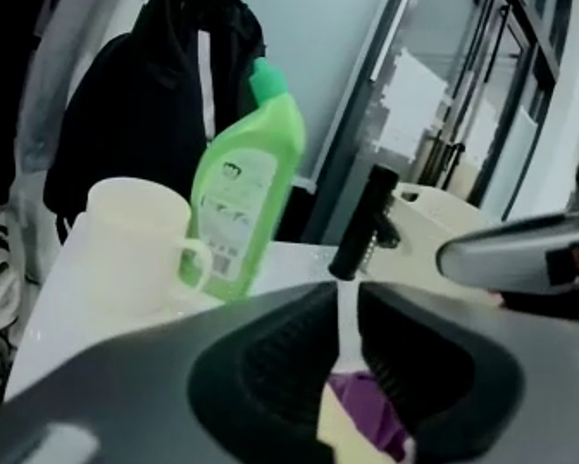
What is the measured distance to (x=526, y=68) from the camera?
140.9 centimetres

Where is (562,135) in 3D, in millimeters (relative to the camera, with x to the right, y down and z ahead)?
(2982, -848, 1760)

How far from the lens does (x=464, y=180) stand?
1760mm

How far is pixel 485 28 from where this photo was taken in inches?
41.05

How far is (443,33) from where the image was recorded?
104.5 cm

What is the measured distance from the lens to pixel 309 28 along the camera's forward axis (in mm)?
879

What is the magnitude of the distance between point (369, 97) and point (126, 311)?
1178 mm

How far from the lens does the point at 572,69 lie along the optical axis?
4.820ft

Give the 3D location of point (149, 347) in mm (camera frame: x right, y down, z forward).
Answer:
(-34, 29, 63)

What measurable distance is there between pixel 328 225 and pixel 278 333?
134.7 cm

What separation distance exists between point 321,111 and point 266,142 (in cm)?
104.2

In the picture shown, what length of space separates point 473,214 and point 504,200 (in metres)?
2.691

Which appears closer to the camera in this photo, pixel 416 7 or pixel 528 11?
pixel 416 7

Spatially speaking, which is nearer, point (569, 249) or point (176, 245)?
point (569, 249)

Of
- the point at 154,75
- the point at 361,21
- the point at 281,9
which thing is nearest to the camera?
the point at 154,75

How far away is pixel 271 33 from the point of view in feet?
2.795

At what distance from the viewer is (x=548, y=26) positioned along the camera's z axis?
4.491ft

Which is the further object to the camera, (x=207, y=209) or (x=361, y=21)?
(x=361, y=21)

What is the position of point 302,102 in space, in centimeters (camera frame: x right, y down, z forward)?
(4.3, -57.1, 106.5)

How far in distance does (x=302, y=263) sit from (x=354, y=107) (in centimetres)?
93.8

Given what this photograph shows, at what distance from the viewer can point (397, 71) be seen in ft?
3.551

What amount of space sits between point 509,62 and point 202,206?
2.530 meters

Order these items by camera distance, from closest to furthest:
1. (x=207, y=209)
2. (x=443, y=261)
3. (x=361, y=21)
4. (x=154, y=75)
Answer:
(x=443, y=261) → (x=207, y=209) → (x=154, y=75) → (x=361, y=21)
